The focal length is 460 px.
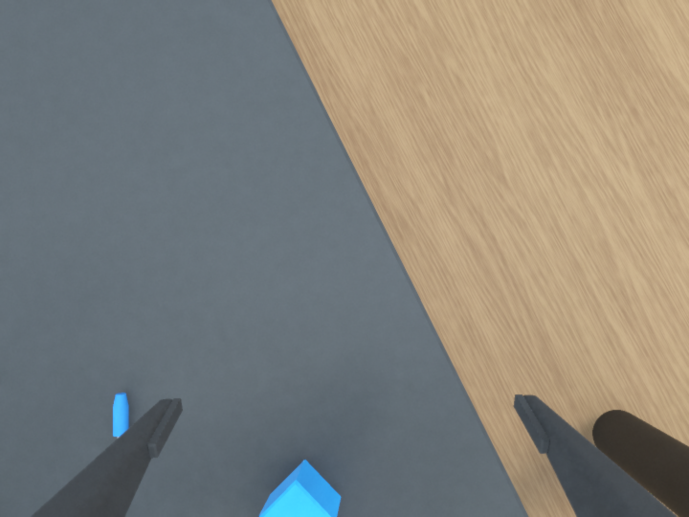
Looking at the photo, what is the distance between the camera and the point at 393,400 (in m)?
0.235

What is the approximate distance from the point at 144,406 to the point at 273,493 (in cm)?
8.3

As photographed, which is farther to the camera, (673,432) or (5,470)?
(673,432)

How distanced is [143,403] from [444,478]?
0.534 ft

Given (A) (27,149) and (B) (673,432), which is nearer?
(A) (27,149)

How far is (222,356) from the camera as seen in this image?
244mm

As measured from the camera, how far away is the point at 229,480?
241 millimetres

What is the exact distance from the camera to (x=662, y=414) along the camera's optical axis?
83.4cm

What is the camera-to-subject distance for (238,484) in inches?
9.47

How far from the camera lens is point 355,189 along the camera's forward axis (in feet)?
0.789

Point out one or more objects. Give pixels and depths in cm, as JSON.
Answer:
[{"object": "plug", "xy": [121, 415], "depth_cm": 24.0}, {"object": "block", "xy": [302, 496], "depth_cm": 21.1}]

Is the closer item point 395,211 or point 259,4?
point 259,4

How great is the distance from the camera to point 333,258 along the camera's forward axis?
24.0 centimetres

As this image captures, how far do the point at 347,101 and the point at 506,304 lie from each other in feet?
1.643

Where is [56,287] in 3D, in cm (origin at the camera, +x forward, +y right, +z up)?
(25.4, -15.9, -1.6)

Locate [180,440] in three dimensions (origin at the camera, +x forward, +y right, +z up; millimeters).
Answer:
(244, -87, -97)

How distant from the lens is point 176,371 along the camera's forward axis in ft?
0.806

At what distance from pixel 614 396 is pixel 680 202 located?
37.7 cm
